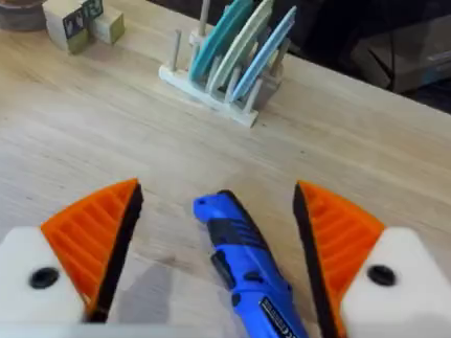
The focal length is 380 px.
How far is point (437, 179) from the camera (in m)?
0.451
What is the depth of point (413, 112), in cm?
49.2
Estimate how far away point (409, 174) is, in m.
0.449
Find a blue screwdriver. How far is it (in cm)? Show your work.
Location: (247, 283)
Edges: (231, 300), (284, 277)
Apparent size = √((284 − 231)² + (300 − 277)²) = 58 px
Actual size ≈ 5.1 cm
Distance from the camera = focal length × actual size / apparent size = 380 × 5.1 / 58 = 33.4 cm
